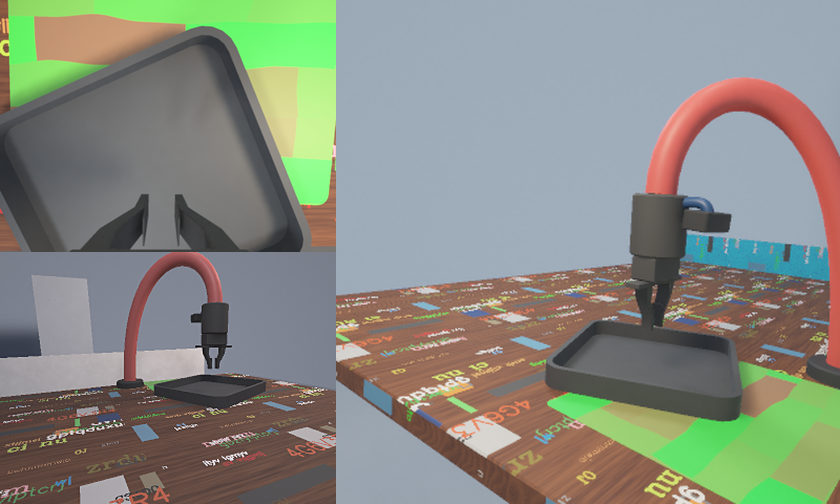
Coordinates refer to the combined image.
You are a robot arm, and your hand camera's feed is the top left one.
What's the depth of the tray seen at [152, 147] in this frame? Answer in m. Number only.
0.195
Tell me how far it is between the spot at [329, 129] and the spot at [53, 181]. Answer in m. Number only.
0.282
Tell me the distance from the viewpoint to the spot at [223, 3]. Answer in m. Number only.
0.187
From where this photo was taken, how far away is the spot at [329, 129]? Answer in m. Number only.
0.194
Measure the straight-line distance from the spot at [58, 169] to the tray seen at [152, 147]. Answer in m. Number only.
0.099
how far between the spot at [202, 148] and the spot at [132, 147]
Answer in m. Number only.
0.071
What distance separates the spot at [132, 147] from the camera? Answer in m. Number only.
0.195
